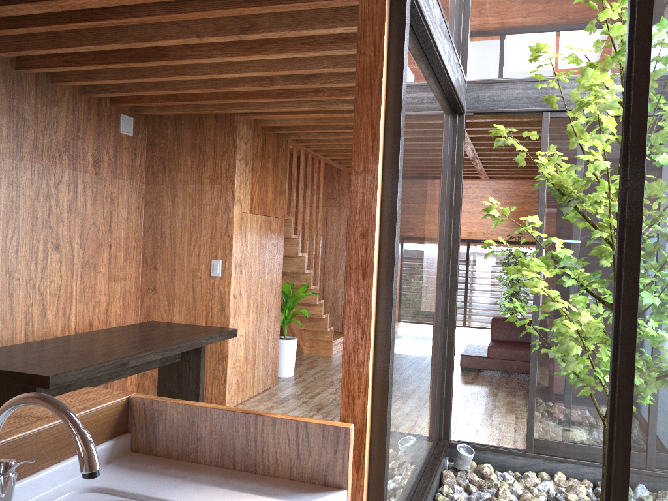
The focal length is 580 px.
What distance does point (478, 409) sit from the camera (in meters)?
4.87

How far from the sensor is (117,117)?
4.37 metres

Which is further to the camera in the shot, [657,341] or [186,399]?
[186,399]

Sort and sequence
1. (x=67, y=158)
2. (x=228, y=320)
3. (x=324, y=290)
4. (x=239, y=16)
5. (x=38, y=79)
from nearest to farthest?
(x=239, y=16) → (x=38, y=79) → (x=67, y=158) → (x=228, y=320) → (x=324, y=290)

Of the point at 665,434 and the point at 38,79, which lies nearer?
the point at 665,434

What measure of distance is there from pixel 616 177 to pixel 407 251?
96 cm

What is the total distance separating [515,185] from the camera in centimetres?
868

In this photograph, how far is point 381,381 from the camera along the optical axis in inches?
80.7

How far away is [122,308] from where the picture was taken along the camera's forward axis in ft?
14.9

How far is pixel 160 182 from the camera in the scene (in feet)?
15.3

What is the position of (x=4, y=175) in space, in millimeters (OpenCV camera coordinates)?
(-2027, -471, 3462)

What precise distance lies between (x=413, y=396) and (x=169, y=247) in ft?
8.39

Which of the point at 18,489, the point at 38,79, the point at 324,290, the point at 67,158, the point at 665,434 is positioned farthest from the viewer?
the point at 324,290

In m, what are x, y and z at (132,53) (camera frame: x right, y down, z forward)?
(-1.18, -1.12, 3.24)

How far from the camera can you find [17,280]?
141 inches

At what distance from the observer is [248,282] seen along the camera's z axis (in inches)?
188

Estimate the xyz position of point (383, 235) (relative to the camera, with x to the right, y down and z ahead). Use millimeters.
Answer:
(143, -64, 2051)

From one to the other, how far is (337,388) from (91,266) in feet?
7.99

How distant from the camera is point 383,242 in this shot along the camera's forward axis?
205cm

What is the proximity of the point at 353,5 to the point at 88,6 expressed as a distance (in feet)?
3.73

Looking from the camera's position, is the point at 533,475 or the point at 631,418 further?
the point at 533,475

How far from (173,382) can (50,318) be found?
35.8 inches

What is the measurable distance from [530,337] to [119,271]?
450 cm
